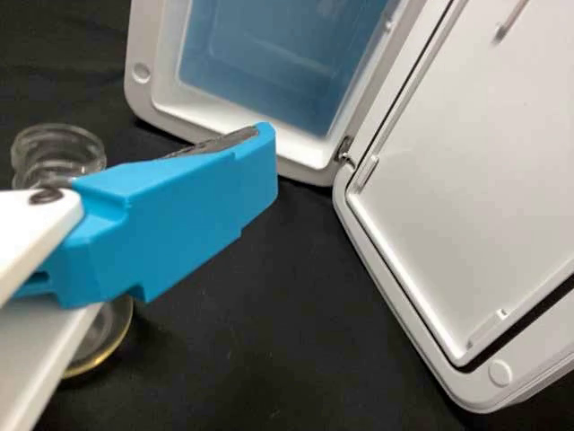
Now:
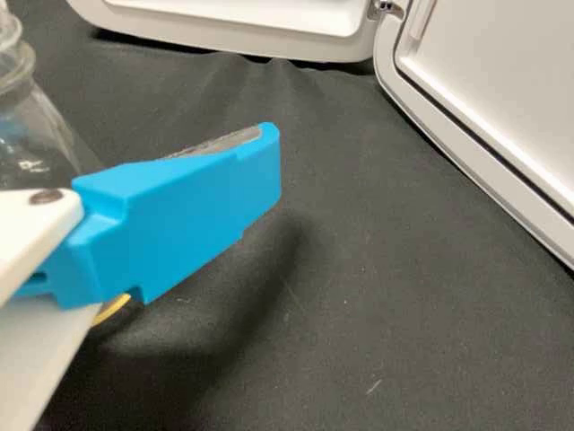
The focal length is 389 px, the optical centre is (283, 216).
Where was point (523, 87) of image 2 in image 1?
[415, 237]
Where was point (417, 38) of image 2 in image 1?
[361, 185]
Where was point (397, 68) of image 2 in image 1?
[346, 201]
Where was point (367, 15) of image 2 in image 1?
[333, 159]
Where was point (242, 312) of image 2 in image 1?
[199, 345]
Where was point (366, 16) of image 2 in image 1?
[333, 159]
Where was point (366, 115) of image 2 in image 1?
[319, 226]
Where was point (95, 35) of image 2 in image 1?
[138, 124]
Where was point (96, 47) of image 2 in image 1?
[137, 132]
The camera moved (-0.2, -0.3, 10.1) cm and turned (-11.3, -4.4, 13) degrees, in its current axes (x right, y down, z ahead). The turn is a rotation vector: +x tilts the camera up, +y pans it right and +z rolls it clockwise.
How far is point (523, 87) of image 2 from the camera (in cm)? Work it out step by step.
Match in image 1: (415, 237)
Lens distortion: small
Corrected for the turn = (415, 237) rotated by (11.3, 4.4, -13) degrees = (444, 125)
Shift in x = 444 - 523 = -79 px
Pixels from centre = 444 - 283 = 161 px
Depth = (focal length * move right - pixels from centre * move ahead) / shift = (389 * (-0.2) - 161 * 10.1) / (-79) = (-77.8 - 1626.1) / (-79) = -1703.9 / (-79) = 21.6 cm
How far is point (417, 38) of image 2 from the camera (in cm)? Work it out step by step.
Match in image 1: (361, 185)
Lens distortion: small
Corrected for the turn = (361, 185) rotated by (11.3, 4.4, -13) degrees = (378, 83)
Shift in y = 83 - 38 = 45 px
Pixels from centre = 83 - 216 = -133 px
Depth = (focal length * move down - pixels from centre * move ahead) / shift = (389 * (-0.3) - (-133) * 10.1) / 45 = (-116.7 - (-1343.3)) / 45 = 1226.6 / 45 = 27.3 cm
